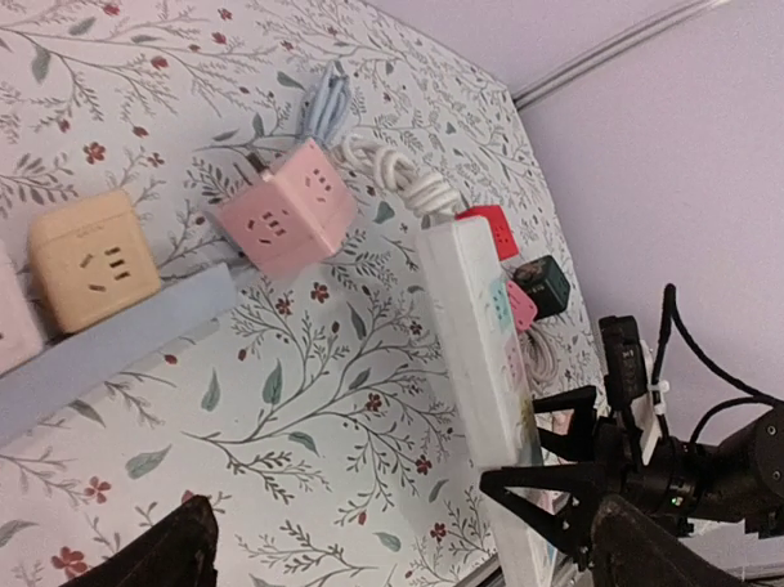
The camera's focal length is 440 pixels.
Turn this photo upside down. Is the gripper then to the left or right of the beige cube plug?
Left.
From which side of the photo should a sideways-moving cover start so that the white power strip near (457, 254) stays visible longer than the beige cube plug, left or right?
Left.
